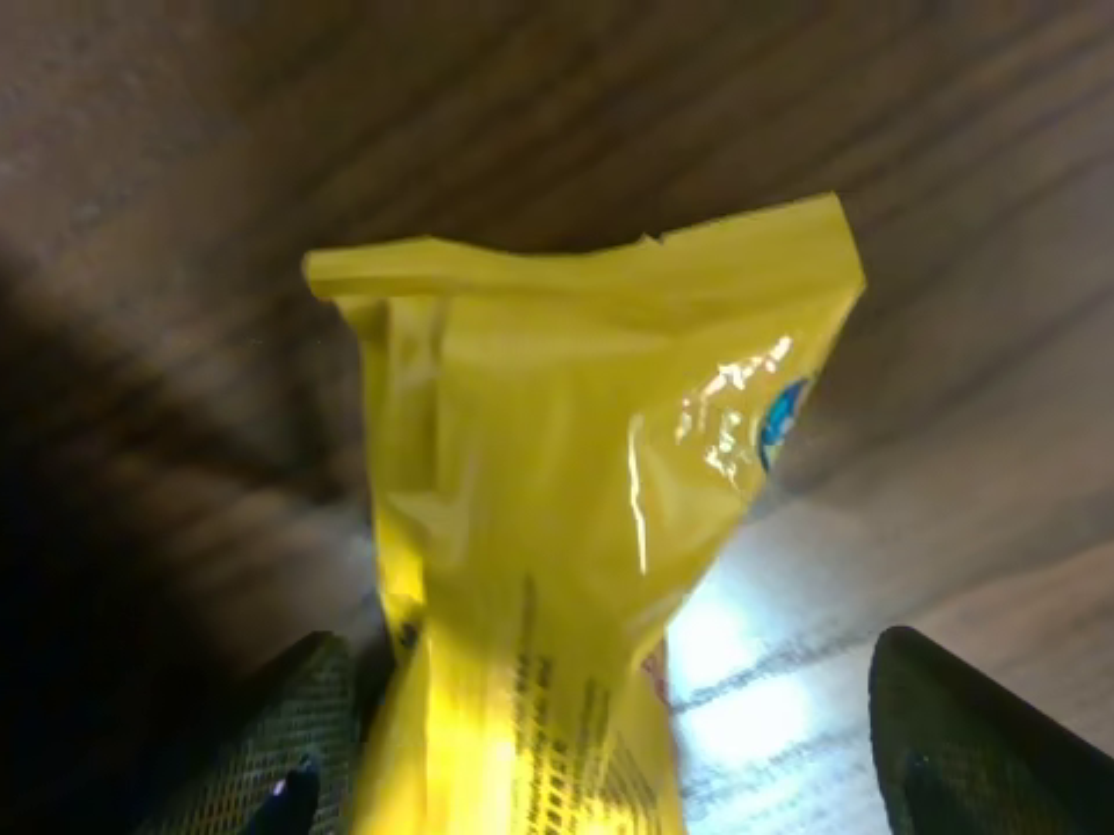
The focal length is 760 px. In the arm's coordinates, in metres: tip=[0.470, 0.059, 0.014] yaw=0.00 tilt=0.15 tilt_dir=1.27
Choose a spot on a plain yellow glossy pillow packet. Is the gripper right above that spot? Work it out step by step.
Plain yellow glossy pillow packet: at (565, 534)
Where the gripper would land: (599, 690)
Gap right in the image ≈ -0.004 m
Gap up in the image ≈ 0.024 m
Image right, in the arm's axes = (cos(yaw), sin(yaw)) = (cos(0.00), sin(0.00)) = (1.000, 0.000)
Image up, in the arm's axes = (-sin(yaw), cos(yaw)) = (0.000, 1.000)
Move = gap right × image right + gap up × image up = -0.004 × (1.000, 0.000) + 0.024 × (0.000, 1.000) = (-0.004, 0.024) m
New position = tip + move = (0.470, 0.059) + (-0.004, 0.024) = (0.466, 0.083) m
Length of the move = √((-0.004)² + 0.024²) = 0.024 m
Lined up (within 0.02 m)? 0.024 ≥ 0.02, so no
